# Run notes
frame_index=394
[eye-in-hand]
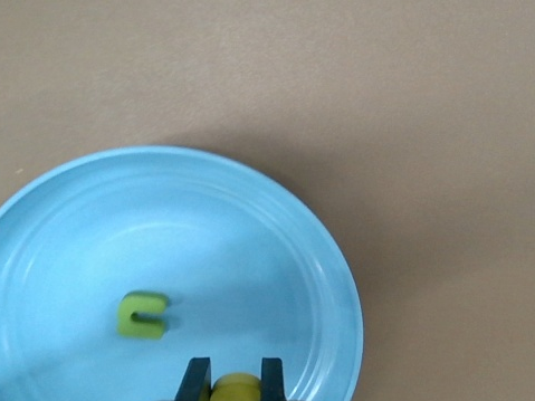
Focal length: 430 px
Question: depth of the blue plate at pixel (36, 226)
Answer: 20.0 cm

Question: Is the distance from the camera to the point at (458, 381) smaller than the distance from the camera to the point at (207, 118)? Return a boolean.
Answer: false

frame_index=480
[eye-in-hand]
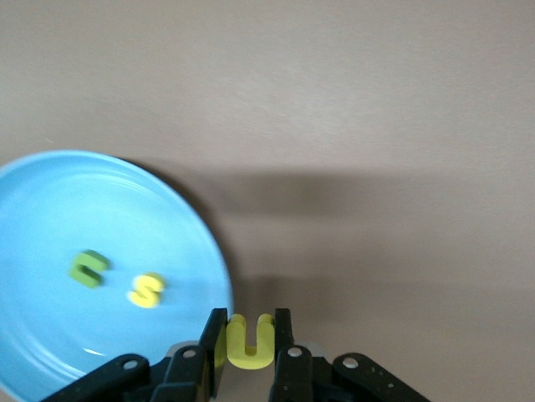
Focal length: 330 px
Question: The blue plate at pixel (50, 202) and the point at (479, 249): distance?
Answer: 29.1 cm

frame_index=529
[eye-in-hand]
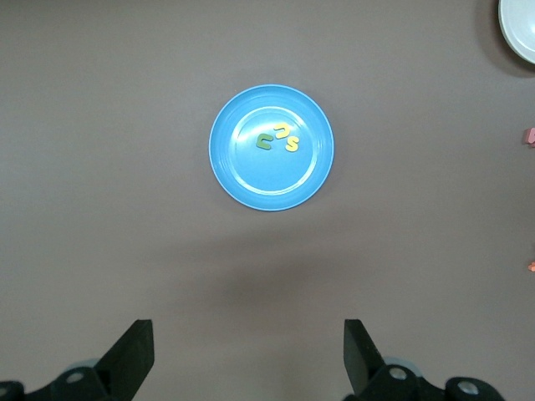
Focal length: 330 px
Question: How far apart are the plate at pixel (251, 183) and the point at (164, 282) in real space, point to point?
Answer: 22.9 cm

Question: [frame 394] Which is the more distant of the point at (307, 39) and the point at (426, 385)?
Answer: the point at (426, 385)

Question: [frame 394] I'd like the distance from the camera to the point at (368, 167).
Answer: 22.2 cm

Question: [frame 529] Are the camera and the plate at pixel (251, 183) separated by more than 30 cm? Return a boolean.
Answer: true

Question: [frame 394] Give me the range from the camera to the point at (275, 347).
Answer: 22.6 cm

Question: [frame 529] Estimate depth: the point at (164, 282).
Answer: 55.7 cm

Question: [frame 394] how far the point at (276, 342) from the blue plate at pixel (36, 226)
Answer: 13.2 cm

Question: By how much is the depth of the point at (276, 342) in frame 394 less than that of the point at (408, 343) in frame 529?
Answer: 36.0 cm

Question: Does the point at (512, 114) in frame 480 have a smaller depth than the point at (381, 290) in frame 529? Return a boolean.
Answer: true

